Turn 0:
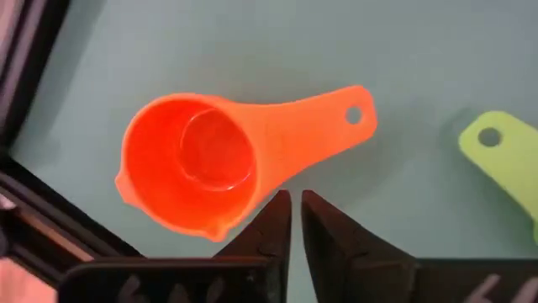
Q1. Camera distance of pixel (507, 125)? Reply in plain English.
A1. I'd say 0.150 metres.

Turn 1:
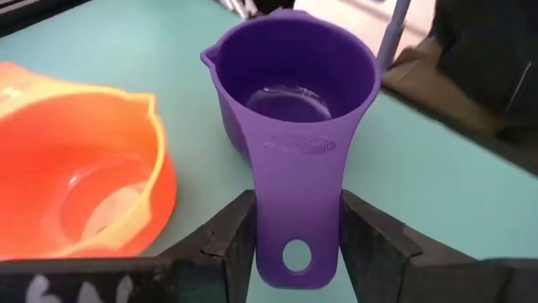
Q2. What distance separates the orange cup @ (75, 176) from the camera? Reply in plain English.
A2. The depth is 0.145 metres.

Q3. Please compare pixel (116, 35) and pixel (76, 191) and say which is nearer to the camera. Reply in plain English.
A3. That would be pixel (76, 191).

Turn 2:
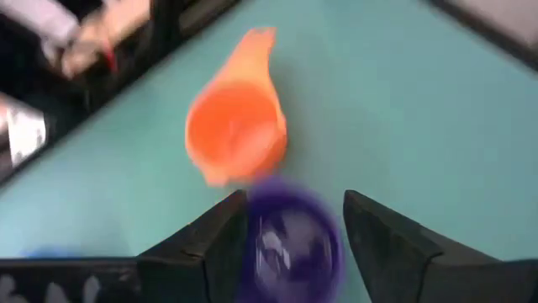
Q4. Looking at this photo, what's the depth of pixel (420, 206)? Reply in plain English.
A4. The depth is 0.194 metres.

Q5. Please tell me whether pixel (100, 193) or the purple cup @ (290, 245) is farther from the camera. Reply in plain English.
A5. Probably pixel (100, 193).

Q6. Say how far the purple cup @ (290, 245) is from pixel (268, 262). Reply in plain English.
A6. Looks like 0.021 metres.

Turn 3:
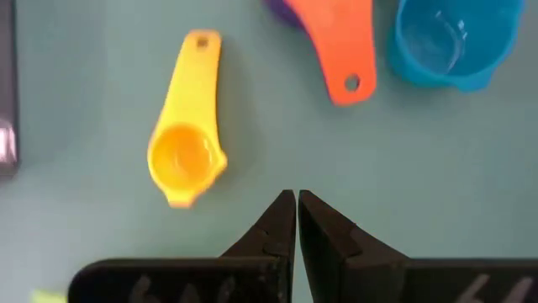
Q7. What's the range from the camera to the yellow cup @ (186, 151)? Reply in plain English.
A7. Close to 0.198 metres.

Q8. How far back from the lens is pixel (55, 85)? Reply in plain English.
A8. 0.226 metres from the camera.

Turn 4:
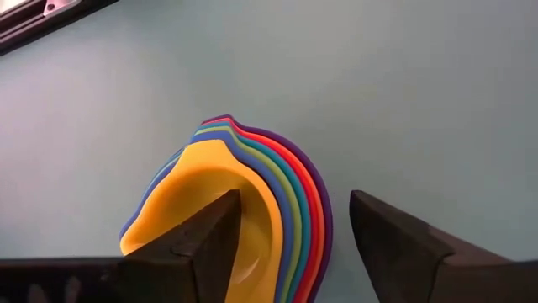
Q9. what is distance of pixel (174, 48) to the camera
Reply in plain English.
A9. 0.232 metres.

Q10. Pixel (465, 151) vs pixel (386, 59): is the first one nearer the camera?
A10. Yes

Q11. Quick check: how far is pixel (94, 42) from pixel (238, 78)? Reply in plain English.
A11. Looks like 0.177 metres.

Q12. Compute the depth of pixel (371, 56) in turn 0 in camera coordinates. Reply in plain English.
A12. I'd estimate 0.159 metres.

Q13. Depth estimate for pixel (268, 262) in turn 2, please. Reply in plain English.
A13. The depth is 0.206 metres.

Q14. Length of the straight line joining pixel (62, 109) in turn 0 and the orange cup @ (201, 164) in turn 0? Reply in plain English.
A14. Estimated: 0.111 metres.

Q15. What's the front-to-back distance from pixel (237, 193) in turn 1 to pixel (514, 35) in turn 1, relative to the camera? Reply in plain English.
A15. Depth difference is 0.247 metres.

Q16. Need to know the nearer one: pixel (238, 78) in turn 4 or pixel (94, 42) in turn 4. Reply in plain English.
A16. Pretty sure it's pixel (238, 78) in turn 4.

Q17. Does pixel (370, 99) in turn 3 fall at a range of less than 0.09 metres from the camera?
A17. No

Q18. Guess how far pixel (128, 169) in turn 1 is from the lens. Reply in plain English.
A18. Its depth is about 0.150 metres.

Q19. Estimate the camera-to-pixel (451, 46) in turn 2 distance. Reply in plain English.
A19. Estimated at 0.226 metres.

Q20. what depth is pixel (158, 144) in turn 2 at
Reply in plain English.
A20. 0.278 metres.

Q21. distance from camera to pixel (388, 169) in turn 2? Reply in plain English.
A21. Looks like 0.208 metres.

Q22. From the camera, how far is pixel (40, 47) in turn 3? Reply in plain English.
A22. It's 0.228 metres away.

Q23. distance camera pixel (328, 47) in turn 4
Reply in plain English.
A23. I'd estimate 0.188 metres.

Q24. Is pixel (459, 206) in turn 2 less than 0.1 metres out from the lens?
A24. No

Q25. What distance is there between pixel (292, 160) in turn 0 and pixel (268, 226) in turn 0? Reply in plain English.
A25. Somewhere around 0.064 metres.

